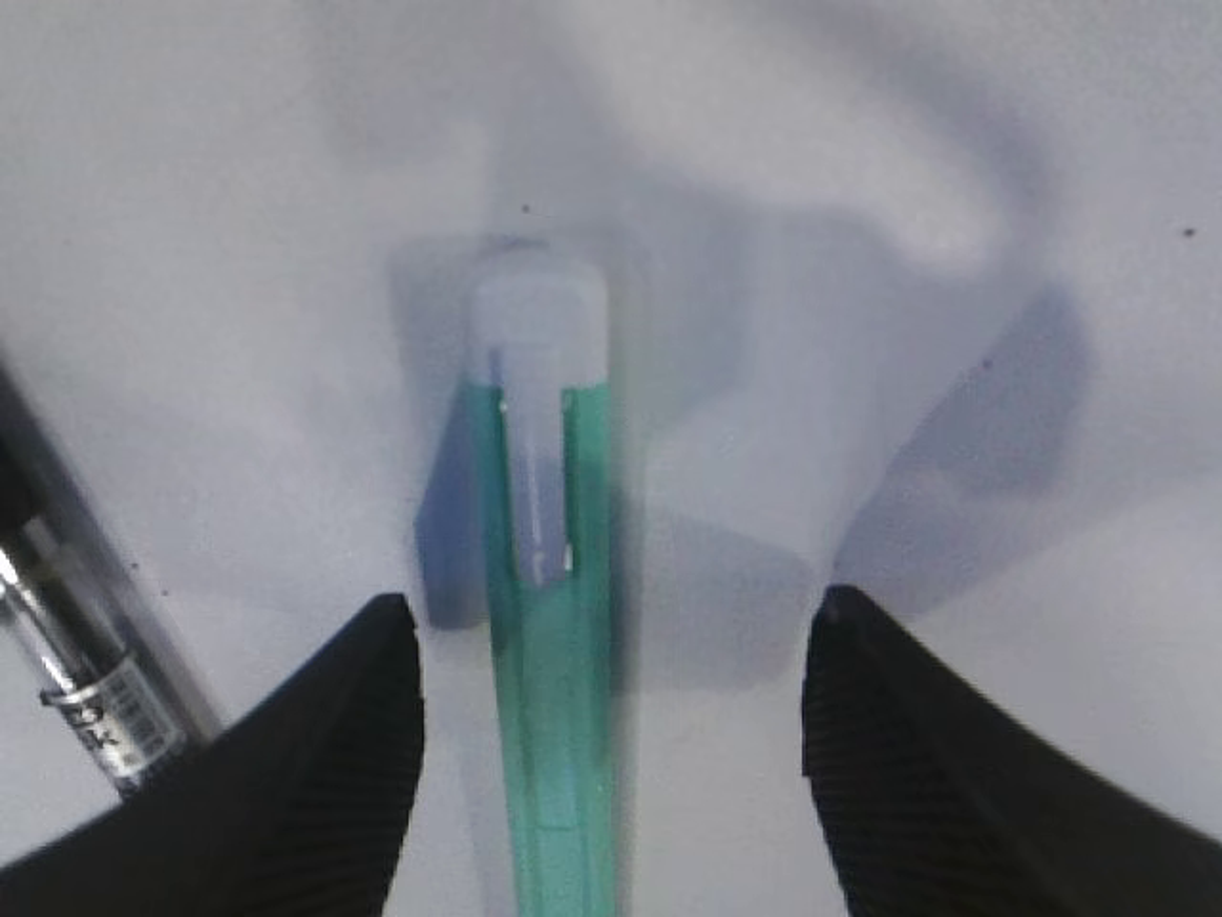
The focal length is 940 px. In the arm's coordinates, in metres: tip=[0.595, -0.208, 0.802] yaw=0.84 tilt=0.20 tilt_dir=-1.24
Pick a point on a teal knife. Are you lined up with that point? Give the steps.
Teal knife: at (550, 690)
Spot straight below the gripper: (605, 619)
Gap right in the image ≈ -0.007 m
Gap up in the image ≈ -0.007 m
Image right, in the arm's axes = (cos(yaw), sin(yaw)) = (cos(0.84), sin(0.84)) = (0.667, 0.745)
Image up, in the arm's axes = (-sin(yaw), cos(yaw)) = (-0.745, 0.667)
Move = gap right × image right + gap up × image up = -0.007 × (0.667, 0.745) + (-0.007) × (-0.745, 0.667) = (0.001, -0.010) m
New position = tip + move = (0.595, -0.208) + (0.001, -0.010) = (0.596, -0.218) m
Distance to move = √(0.001² + (-0.010)²) = 0.010 m
Lined up (within 0.02 m)? 0.010 < 0.02, so yes
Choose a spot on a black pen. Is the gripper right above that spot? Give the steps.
Black pen: at (77, 633)
Spot straight below the gripper: (605, 619)
Gap right in the image ≈ -0.070 m
Gap up in the image ≈ -0.005 m
Image right, in the arm's axes = (cos(yaw), sin(yaw)) = (cos(0.84), sin(0.84)) = (0.667, 0.745)
Image up, in the arm's axes = (-sin(yaw), cos(yaw)) = (-0.745, 0.667)
Move = gap right × image right + gap up × image up = -0.070 × (0.667, 0.745) + (-0.005) × (-0.745, 0.667) = (-0.043, -0.055) m
New position = tip + move = (0.595, -0.208) + (-0.043, -0.055) = (0.552, -0.263) m
Distance to move = √((-0.043)² + (-0.055)²) = 0.070 m
Lined up (within 0.02 m)? 0.070 ≥ 0.02, so no
